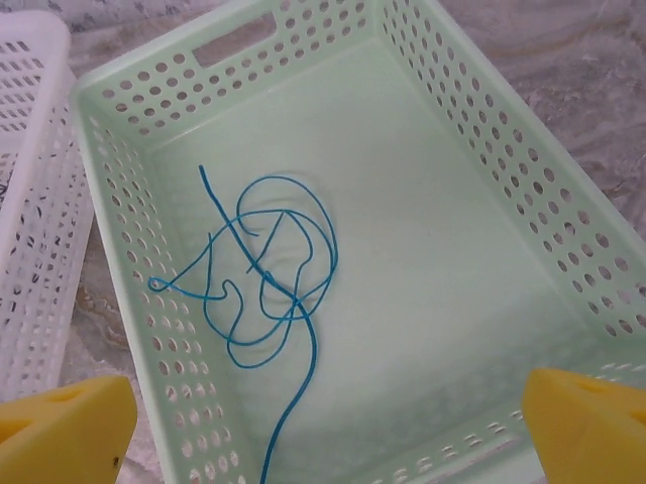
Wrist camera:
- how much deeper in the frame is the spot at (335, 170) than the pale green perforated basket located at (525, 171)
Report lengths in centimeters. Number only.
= 7.5
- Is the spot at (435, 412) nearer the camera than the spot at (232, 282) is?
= yep
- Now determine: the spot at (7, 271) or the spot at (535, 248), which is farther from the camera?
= spot at (535, 248)
